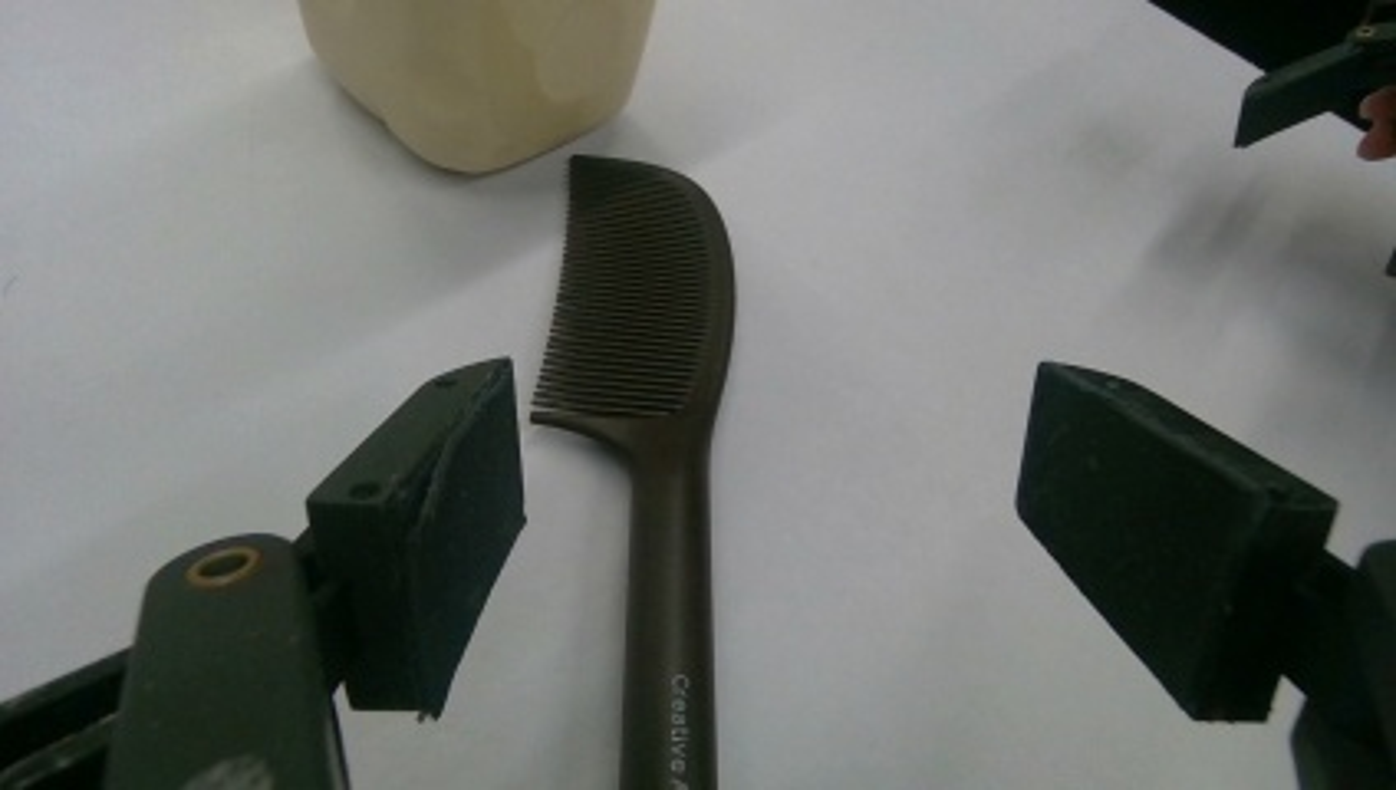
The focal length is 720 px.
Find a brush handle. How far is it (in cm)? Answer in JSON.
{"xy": [670, 715], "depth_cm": 14.0}
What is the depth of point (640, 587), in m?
0.156
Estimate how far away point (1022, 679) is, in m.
0.180
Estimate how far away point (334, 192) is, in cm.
20.4
